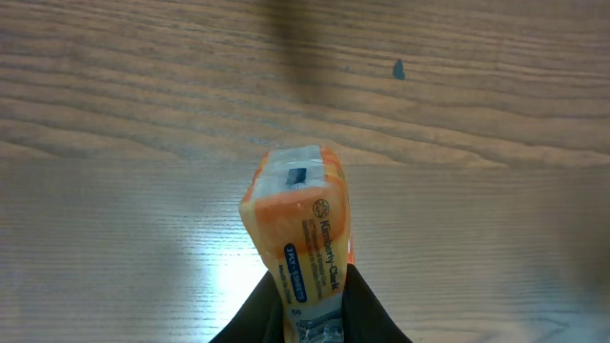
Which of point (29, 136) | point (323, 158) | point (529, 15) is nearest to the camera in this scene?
point (323, 158)

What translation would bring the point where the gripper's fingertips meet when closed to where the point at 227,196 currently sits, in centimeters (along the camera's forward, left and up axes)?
(15.6, 6.4, 1.4)

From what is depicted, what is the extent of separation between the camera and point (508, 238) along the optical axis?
0.30 meters

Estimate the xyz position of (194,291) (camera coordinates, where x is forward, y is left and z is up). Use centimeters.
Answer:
(26.5, 9.7, -10.2)

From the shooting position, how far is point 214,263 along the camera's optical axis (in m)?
0.26

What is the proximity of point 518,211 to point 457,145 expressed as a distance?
9.8cm

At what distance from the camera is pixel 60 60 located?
0.21 meters

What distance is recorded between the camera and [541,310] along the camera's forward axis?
329 mm

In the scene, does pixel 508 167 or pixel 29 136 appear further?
pixel 508 167

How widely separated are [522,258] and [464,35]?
226 millimetres

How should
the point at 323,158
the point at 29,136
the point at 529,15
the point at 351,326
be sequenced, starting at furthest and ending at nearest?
the point at 529,15 → the point at 29,136 → the point at 323,158 → the point at 351,326

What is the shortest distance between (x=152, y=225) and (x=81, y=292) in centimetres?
8.3

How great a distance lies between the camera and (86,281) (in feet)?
0.82

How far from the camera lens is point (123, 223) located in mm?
243

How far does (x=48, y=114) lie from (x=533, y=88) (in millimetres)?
390

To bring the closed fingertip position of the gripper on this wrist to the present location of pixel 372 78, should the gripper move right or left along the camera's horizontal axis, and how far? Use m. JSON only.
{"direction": "right", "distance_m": 0.053}

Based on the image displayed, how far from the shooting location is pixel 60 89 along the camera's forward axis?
21.7 cm

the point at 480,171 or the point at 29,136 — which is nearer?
the point at 29,136

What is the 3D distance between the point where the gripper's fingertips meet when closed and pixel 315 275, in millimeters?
24

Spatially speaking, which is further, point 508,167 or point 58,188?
point 508,167

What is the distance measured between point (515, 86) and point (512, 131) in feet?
0.13

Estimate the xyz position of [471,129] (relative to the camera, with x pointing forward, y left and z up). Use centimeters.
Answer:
(27.1, -14.4, 3.8)

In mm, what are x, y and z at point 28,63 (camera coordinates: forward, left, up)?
(211, 192, 75)

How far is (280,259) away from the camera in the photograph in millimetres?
71

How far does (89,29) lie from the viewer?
21.2 centimetres

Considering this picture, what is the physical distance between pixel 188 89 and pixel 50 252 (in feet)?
0.55

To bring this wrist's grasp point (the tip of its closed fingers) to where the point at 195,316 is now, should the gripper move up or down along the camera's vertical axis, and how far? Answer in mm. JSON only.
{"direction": "down", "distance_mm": 93}
